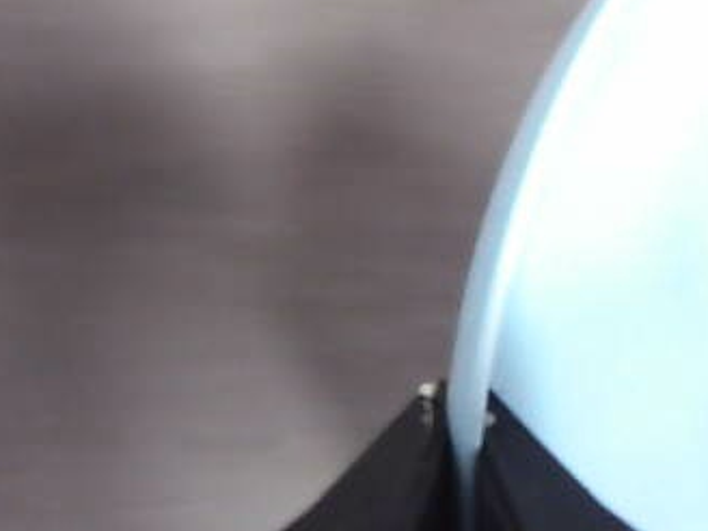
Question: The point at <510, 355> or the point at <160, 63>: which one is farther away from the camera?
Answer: The point at <160, 63>

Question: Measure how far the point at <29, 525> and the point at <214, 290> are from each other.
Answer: 67 millimetres

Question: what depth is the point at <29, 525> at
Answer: 231 millimetres

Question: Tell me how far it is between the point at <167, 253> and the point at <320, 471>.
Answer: 67 millimetres

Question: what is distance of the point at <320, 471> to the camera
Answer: 247 millimetres

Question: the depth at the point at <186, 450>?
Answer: 242 millimetres

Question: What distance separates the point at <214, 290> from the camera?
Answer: 254 millimetres

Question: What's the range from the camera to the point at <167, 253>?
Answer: 255 millimetres

